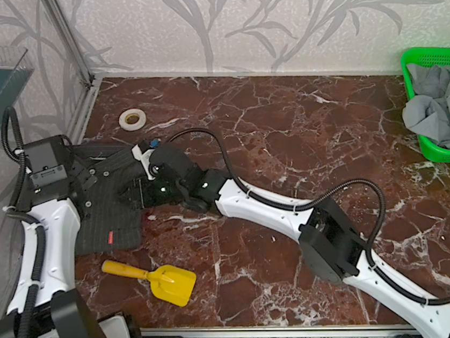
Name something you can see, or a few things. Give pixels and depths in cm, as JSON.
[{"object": "white tape roll", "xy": [133, 119], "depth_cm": 114.2}]
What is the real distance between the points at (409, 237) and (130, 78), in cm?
91.6
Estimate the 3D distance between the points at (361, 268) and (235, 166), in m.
0.451
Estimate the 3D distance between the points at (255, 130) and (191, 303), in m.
0.469
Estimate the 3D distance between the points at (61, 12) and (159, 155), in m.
0.589
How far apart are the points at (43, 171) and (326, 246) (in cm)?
47.1
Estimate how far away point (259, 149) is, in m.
1.074
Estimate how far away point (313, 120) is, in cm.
114.0
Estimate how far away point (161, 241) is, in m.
0.909
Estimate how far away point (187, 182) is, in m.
0.766
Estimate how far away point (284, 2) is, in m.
1.098
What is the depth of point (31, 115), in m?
1.008
